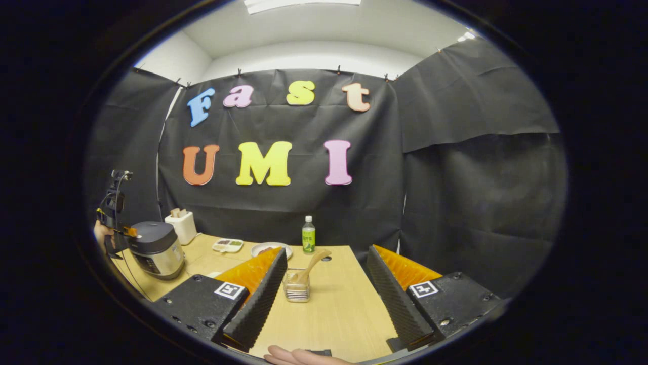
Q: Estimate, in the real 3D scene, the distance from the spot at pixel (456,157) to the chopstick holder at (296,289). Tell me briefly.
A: About 84.8cm apart.
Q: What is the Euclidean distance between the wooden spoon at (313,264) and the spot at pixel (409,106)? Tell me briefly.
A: It's about 110.9cm.
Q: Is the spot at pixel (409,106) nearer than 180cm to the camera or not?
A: yes
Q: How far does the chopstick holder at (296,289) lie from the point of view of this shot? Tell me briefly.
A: 36.0cm or so.
